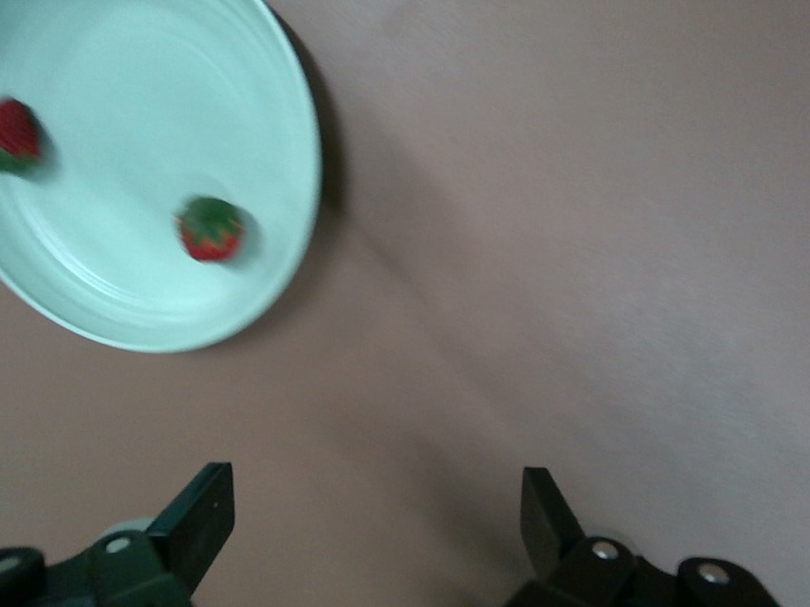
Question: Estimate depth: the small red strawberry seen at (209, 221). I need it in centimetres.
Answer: 23.4cm

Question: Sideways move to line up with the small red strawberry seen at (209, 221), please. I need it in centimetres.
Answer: 8.5cm left

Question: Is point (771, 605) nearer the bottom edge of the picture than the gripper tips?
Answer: Yes

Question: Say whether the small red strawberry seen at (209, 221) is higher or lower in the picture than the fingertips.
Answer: Higher

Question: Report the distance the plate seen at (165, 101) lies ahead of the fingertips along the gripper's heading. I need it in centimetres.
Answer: 9.3cm

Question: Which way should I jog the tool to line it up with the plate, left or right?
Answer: Left

